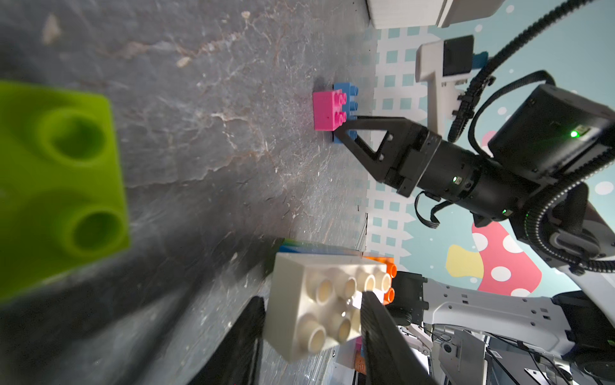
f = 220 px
Prompt: Is the lime brick at (60,186) located at a straight-line distance greater than 9 in from the gripper's fingertips? Answer yes or no.
Response: No

Prompt: To get the white brick at (316,299) over to the lime brick at (60,186), would it have to go right or left in the image?
Response: Left

Prompt: Tell me whether the lime brick at (60,186) has to head closer to the camera or farther from the camera to reach the white brick at (316,299).
Response: Farther

Prompt: The lime brick at (60,186) doesn't move. Which direction in the frame, up or down, does the white brick at (316,299) have to travel to reach it?
Response: Up

